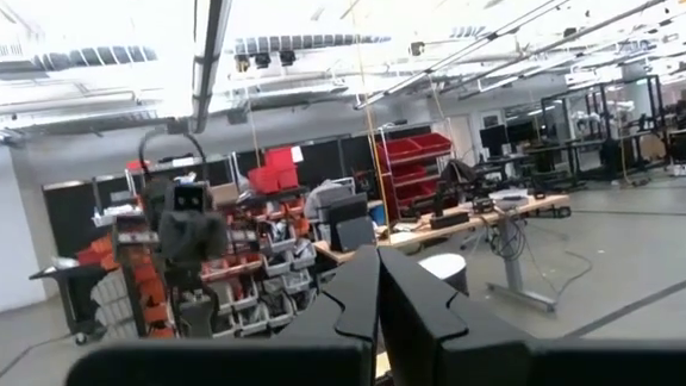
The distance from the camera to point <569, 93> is 5.68m.
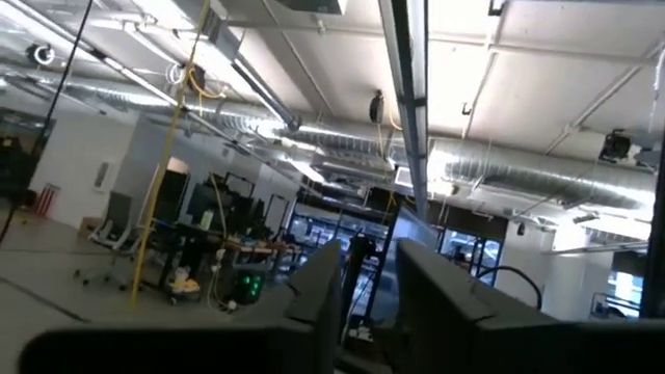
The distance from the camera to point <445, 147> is 4.16m.
